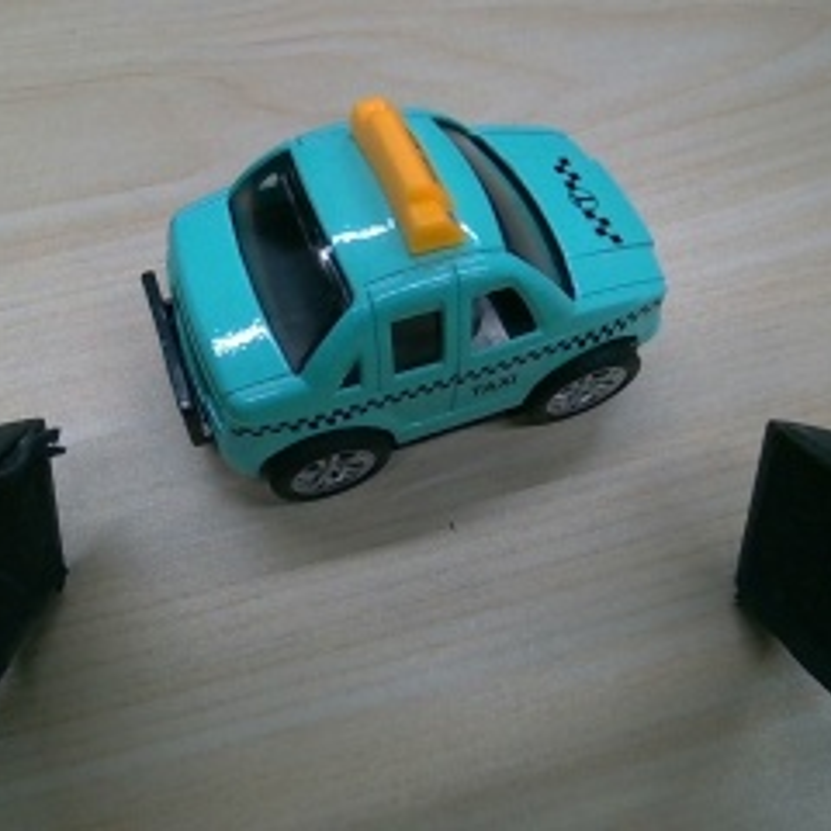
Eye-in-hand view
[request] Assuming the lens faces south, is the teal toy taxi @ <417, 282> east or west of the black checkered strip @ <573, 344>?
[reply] east
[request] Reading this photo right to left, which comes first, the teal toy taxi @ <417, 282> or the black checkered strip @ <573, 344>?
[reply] the black checkered strip
